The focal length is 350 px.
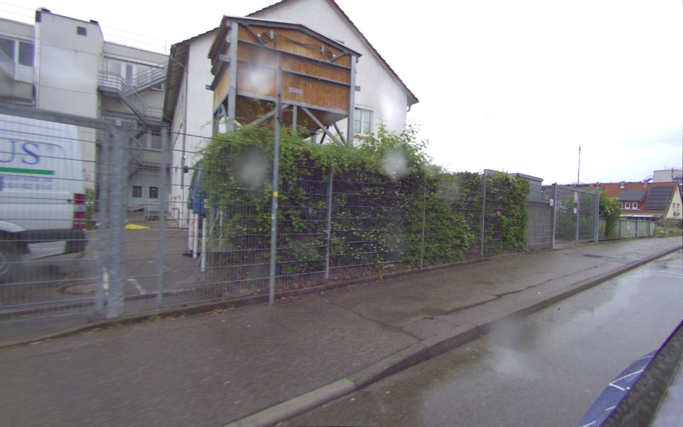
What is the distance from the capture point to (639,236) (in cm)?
2007

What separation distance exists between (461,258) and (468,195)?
58.4 inches

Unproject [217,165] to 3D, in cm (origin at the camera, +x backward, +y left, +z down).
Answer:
(-523, 177, -62)

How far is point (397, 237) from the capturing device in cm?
677

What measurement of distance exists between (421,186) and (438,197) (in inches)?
22.8

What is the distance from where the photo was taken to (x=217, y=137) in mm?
4812

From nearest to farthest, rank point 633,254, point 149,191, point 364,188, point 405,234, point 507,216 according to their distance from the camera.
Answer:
point 149,191, point 364,188, point 405,234, point 507,216, point 633,254

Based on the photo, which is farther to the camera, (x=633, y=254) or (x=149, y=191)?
(x=633, y=254)

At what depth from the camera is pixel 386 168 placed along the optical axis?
654 centimetres

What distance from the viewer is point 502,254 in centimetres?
948

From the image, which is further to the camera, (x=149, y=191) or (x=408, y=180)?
(x=408, y=180)

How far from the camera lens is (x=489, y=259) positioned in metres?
8.90

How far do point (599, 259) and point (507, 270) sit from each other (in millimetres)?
4492

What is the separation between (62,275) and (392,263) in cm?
511

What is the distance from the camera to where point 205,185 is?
447 centimetres

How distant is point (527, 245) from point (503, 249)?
4.62ft

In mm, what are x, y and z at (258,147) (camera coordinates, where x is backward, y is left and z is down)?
(-5045, 1124, -857)

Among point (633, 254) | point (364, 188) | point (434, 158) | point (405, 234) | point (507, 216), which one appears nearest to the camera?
point (364, 188)

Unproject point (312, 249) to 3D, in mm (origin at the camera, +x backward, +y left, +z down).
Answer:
(-5564, 385, 613)

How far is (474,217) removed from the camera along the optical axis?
876 centimetres

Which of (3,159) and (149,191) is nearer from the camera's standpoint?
(149,191)

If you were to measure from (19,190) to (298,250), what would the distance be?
173 inches

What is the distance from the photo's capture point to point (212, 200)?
17.5 feet
